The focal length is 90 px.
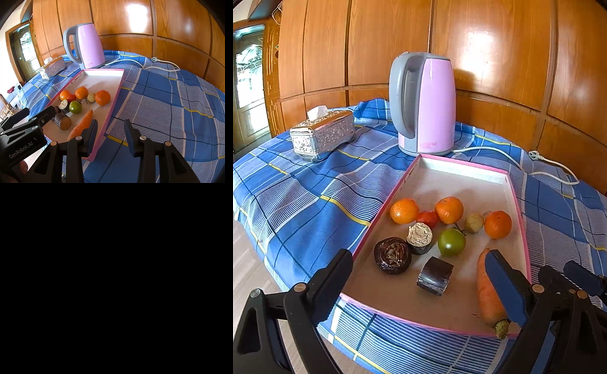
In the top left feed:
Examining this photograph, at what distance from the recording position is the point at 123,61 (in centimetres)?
43.5

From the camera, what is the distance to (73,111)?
0.653 ft

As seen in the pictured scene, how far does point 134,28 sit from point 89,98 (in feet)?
1.489

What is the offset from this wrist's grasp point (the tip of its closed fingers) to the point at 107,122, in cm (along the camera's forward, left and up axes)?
(4.4, 0.7, -1.4)

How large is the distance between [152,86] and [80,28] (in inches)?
14.95

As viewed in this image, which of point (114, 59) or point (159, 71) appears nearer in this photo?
point (159, 71)

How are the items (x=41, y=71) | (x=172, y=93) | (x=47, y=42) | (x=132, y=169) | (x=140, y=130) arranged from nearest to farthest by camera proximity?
(x=132, y=169)
(x=140, y=130)
(x=172, y=93)
(x=41, y=71)
(x=47, y=42)

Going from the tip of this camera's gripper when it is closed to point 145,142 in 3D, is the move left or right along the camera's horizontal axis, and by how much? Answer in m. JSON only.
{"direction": "right", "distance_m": 0.031}

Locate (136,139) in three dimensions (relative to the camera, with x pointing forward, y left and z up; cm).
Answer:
(7.6, -2.6, -4.0)

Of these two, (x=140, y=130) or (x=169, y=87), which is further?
(x=169, y=87)

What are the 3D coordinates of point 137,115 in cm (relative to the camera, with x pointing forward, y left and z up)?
(19.6, -6.4, -4.1)

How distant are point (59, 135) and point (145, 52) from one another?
1.816 feet

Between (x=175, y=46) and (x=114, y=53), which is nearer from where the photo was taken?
(x=175, y=46)

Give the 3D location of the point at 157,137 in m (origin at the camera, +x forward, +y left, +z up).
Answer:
(0.149, -0.098, -0.082)

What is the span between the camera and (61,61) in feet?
1.547

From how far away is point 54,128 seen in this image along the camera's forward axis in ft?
0.596

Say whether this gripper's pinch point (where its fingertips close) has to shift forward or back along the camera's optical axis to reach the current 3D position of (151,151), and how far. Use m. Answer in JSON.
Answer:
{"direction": "back", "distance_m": 0.073}

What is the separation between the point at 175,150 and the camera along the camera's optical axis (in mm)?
50

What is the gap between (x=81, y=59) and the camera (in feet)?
1.197

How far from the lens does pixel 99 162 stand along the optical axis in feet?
0.412

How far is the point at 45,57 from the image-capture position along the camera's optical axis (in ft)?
2.990

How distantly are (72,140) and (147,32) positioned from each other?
54.0cm

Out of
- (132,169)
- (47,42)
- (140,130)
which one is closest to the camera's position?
(132,169)

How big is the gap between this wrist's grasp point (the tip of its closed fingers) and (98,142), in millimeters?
52

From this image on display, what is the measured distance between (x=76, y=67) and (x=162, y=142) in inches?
21.55

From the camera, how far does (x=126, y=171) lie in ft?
0.354

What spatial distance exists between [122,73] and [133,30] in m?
0.311
